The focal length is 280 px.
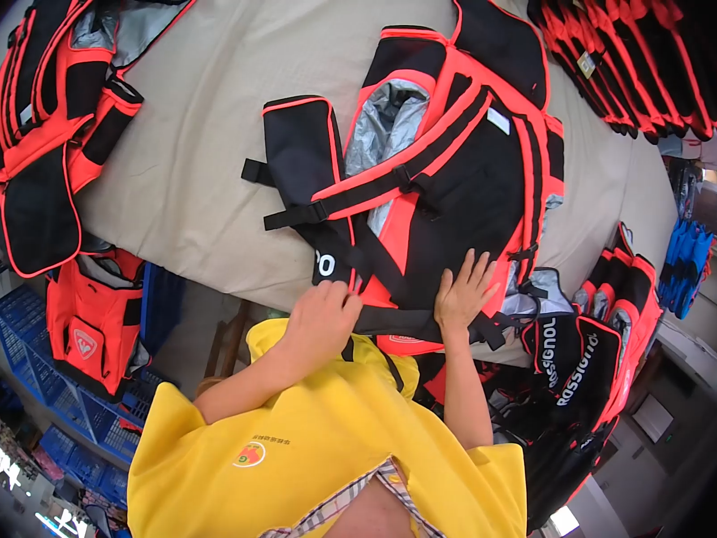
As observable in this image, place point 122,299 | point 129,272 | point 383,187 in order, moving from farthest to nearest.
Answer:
point 129,272, point 122,299, point 383,187

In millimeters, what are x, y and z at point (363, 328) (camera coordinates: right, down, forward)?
(9, 99, 452)

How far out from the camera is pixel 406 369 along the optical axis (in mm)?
576

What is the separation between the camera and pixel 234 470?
0.604ft

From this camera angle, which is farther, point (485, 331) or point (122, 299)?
point (122, 299)

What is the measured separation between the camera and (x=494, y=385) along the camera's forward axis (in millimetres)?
1122

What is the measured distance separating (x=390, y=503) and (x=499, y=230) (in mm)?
513

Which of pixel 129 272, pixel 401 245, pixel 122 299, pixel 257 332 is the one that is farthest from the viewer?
pixel 129 272

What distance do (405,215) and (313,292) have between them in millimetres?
183

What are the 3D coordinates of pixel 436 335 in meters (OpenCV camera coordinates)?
(0.167, 0.143, 0.561)

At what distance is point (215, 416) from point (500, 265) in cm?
59.4

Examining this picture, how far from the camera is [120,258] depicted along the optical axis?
29.13 inches

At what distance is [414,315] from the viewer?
51.8 centimetres

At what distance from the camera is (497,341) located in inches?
21.53

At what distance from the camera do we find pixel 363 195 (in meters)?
0.39

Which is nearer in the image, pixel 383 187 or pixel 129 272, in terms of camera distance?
pixel 383 187

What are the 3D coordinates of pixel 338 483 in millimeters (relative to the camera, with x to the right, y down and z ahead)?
(-15, 189, 186)

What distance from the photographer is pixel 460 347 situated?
49.2 centimetres

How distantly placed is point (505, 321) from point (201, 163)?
0.71 metres

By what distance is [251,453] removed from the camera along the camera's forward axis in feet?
0.68

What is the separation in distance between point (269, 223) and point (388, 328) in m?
0.28

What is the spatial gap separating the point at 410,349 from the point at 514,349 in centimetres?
37.2

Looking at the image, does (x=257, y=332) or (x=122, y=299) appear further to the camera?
(x=122, y=299)
